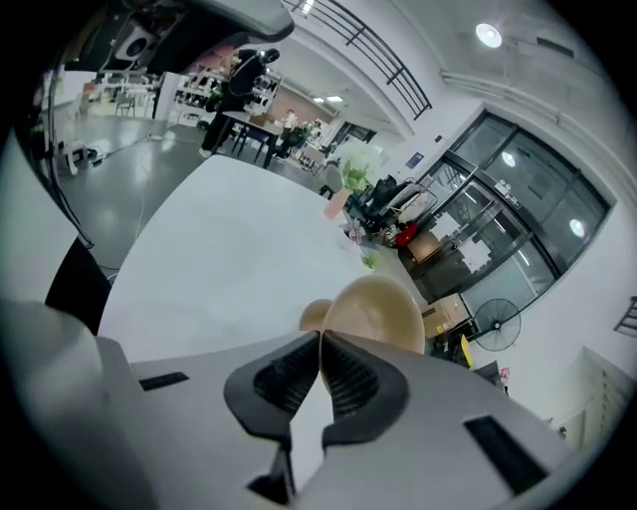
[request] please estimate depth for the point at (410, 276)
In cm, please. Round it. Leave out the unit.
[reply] 351
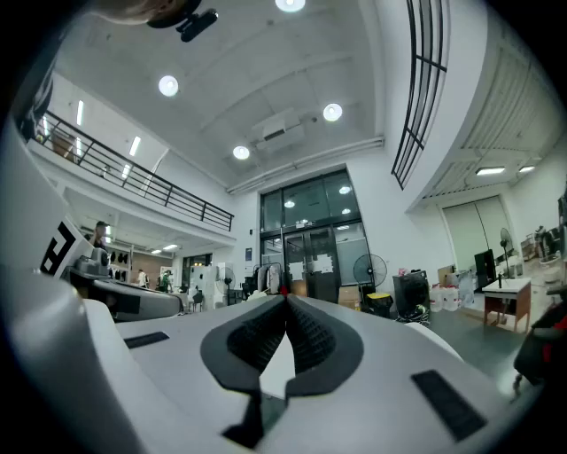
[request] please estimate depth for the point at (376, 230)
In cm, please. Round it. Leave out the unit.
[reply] 365
